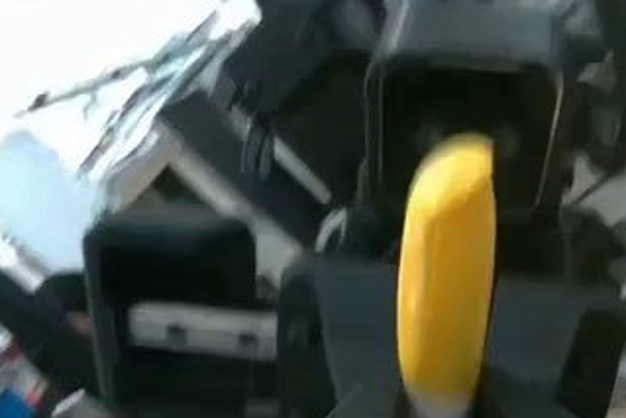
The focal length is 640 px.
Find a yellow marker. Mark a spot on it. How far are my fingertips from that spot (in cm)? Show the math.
Where the fingertips would meet: at (436, 385), depth ≈ 10.9 cm
Yellow marker: at (448, 224), depth ≈ 8.1 cm
Ahead = object depth - fingertip depth = 8.1 - 10.9 = -2.8 cm
Right of the fingertips ≈ -0.1 cm
Down from the fingertips ≈ -2.5 cm
Distance = sqrt(ahead^2 + right^2 + down^2) = sqrt((-2.8)^2 + (-0.1)^2 + (-2.5)^2) = 3.8 cm
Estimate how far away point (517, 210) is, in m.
0.170
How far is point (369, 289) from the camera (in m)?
0.152
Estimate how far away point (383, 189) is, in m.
0.171
